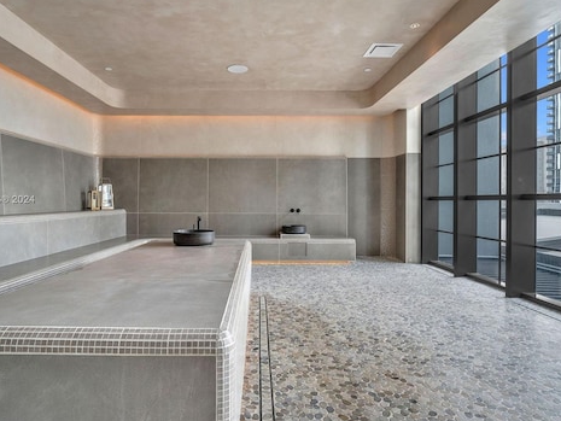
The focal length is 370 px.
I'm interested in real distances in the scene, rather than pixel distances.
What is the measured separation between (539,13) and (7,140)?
5.96m

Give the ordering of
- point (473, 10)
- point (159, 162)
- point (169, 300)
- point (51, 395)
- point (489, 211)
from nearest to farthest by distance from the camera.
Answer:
point (51, 395), point (169, 300), point (473, 10), point (159, 162), point (489, 211)

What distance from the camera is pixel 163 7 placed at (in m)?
3.74

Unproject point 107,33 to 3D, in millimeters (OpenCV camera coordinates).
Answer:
(-2088, -2143, 4303)

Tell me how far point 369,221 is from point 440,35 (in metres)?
4.06

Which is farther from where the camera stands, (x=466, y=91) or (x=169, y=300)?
(x=466, y=91)

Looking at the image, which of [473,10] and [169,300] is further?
[473,10]

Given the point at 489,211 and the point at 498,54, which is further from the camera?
the point at 489,211

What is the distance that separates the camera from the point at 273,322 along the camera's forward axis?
139 inches

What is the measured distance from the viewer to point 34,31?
4167 millimetres

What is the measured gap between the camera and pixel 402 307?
163 inches

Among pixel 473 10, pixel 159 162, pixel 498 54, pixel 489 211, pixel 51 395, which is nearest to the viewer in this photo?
pixel 51 395

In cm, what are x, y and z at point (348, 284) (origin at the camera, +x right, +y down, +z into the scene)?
(93, 102, 521)

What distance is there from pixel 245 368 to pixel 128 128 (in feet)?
19.8

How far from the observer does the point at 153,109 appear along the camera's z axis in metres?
6.64

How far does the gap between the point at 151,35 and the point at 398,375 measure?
4452 mm

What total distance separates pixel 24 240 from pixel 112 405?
3.54 meters

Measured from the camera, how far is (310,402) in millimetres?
2166

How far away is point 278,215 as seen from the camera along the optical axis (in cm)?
731

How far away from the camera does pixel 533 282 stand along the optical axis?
4612mm

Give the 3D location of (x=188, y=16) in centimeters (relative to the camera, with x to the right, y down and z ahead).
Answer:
(-101, -213, 394)

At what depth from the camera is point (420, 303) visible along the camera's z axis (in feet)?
14.1

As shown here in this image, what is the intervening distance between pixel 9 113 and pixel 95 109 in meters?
2.13
